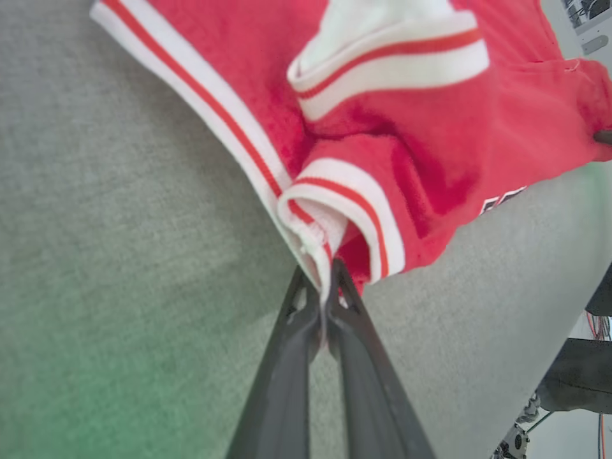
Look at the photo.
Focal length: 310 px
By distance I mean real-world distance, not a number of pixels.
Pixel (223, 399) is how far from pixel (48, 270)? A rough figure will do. 8cm
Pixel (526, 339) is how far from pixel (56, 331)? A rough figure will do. 30cm
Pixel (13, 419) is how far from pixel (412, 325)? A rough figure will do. 17cm
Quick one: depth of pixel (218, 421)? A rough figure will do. 12cm
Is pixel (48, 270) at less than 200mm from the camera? yes
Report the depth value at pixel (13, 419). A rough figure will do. 10cm
